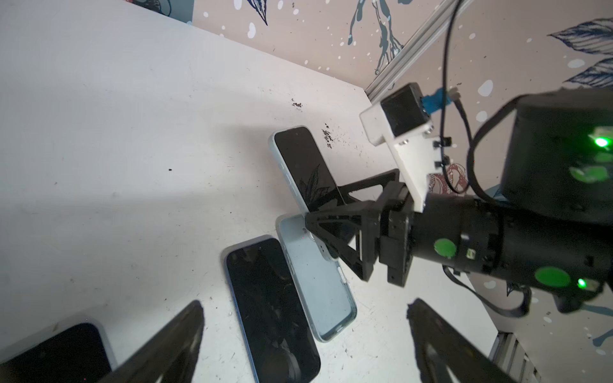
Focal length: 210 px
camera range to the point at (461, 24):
55.8 cm
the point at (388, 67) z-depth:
69.1 cm
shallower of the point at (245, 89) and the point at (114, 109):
the point at (114, 109)
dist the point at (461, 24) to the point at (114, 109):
76.5 cm
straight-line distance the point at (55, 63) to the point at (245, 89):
23.2 cm
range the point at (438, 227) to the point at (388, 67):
67.2 cm
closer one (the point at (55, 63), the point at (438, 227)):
the point at (438, 227)
